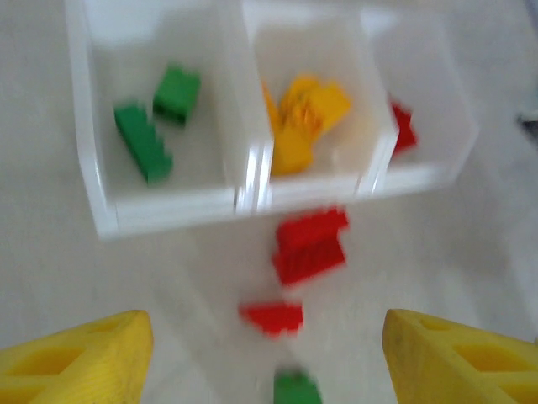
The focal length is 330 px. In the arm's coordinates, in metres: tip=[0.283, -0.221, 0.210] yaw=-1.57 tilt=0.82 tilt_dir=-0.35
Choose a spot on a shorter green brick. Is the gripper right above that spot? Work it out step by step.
Shorter green brick: at (294, 387)
Spot straight below the gripper: (181, 314)
Error right in the image ≈ 0.087 m
Error up in the image ≈ -0.055 m
Image right, in the arm's axes = (cos(yaw), sin(yaw)) = (cos(-1.57), sin(-1.57)) = (0.001, -1.000)
Image up, in the arm's axes = (-sin(yaw), cos(yaw)) = (1.000, 0.001)
Move = error right · image right + error up · image up = 0.087 · (0.001, -1.000) + (-0.055) · (1.000, 0.001) = (-0.055, -0.087) m
New position = tip + move = (0.283, -0.221) + (-0.055, -0.087) = (0.228, -0.308) m
Length of the move = √((-0.055)² + (-0.087)²) = 0.103 m
Lined up (within 0.02 m)? 0.103 ≥ 0.02, so no
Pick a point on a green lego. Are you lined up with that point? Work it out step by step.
Green lego: at (176, 96)
Spot straight below the gripper: (181, 314)
Error right in the image ≈ -0.020 m
Error up in the image ≈ 0.180 m
Image right, in the arm's axes = (cos(yaw), sin(yaw)) = (cos(-1.57), sin(-1.57)) = (0.001, -1.000)
Image up, in the arm's axes = (-sin(yaw), cos(yaw)) = (1.000, 0.001)
Move = error right · image right + error up · image up = -0.020 · (0.001, -1.000) + 0.180 · (1.000, 0.001) = (0.180, 0.020) m
New position = tip + move = (0.283, -0.221) + (0.180, 0.020) = (0.463, -0.201) m
Length of the move = √(0.180² + 0.020²) = 0.181 m
Lined up (within 0.02 m)? 0.181 ≥ 0.02, so no
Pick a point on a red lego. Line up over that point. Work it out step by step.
Red lego: at (275, 317)
Spot straight below the gripper: (181, 314)
Error right in the image ≈ 0.070 m
Error up in the image ≈ -0.002 m
Image right, in the arm's axes = (cos(yaw), sin(yaw)) = (cos(-1.57), sin(-1.57)) = (0.001, -1.000)
Image up, in the arm's axes = (-sin(yaw), cos(yaw)) = (1.000, 0.001)
Move = error right · image right + error up · image up = 0.070 · (0.001, -1.000) + (-0.002) · (1.000, 0.001) = (-0.002, -0.070) m
New position = tip + move = (0.283, -0.221) + (-0.002, -0.070) = (0.281, -0.291) m
Length of the move = √((-0.002)² + (-0.070)²) = 0.070 m
Lined up before the move (within 0.02 m)? 0.070 ≥ 0.02, so no
